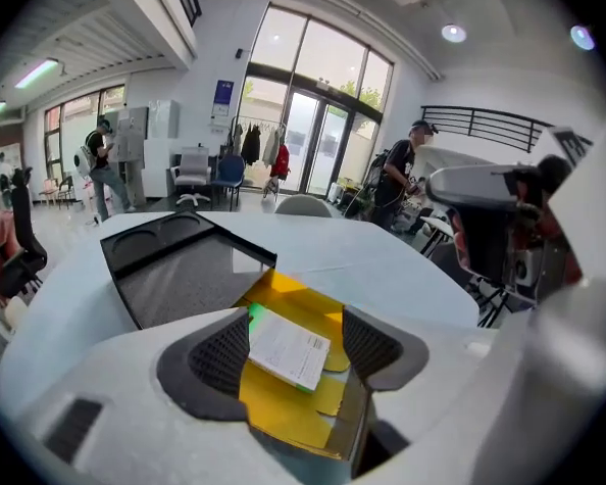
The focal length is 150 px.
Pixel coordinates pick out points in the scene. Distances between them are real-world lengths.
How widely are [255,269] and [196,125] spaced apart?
10.812 ft

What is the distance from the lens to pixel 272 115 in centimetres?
257.5

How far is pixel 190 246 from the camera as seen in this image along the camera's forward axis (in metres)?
0.229

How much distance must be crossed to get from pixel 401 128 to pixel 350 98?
5.573ft

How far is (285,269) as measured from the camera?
0.363m

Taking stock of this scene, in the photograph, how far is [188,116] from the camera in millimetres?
1820

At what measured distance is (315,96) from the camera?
258.1cm

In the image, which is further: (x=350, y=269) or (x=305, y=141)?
(x=305, y=141)

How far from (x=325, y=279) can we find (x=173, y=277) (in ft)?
0.998

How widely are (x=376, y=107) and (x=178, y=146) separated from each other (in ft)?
15.659

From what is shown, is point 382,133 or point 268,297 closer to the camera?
point 268,297

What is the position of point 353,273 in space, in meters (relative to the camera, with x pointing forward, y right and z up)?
(0.408, 0.137, -0.084)

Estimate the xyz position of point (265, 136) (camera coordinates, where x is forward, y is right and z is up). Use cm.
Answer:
(261.0, -72.5, 210.1)

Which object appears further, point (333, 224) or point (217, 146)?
point (217, 146)

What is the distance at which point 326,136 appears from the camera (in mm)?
3201

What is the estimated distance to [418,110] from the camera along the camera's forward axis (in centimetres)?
304.3

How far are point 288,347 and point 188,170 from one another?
2787 millimetres

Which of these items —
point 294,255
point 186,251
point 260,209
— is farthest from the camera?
point 260,209

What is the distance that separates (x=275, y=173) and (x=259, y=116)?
4.150ft

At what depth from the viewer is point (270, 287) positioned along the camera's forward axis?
0.271 metres

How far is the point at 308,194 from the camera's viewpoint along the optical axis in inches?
153.99

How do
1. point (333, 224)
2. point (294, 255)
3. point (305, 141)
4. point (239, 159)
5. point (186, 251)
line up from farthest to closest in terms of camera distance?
point (305, 141), point (239, 159), point (333, 224), point (294, 255), point (186, 251)

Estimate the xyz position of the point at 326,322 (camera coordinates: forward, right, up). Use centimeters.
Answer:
(24.3, 4.0, -13.3)
